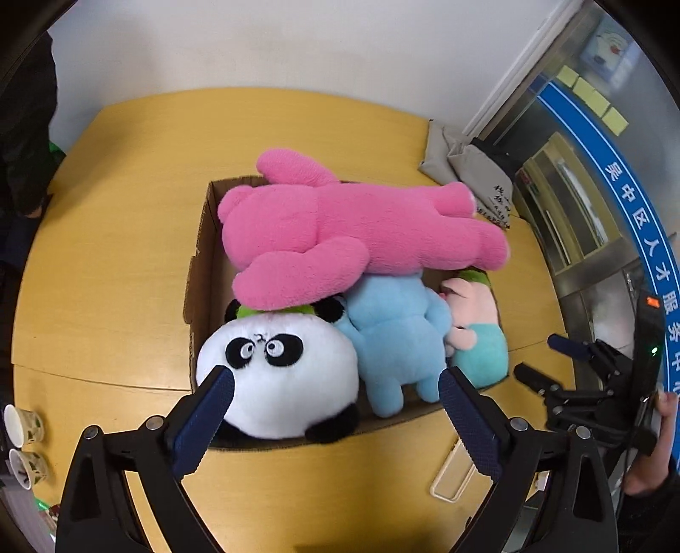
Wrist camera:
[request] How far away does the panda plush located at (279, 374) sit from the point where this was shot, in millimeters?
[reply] 207 mm or so.
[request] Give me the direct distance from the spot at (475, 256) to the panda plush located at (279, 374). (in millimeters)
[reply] Around 267 mm.
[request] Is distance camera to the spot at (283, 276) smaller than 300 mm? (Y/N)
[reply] Y.
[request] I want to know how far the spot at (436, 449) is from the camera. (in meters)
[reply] It's 0.352 m away.
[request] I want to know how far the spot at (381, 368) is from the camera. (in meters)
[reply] The spot at (381, 368) sits about 0.298 m away.
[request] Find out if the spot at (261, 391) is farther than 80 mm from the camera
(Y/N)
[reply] Y.
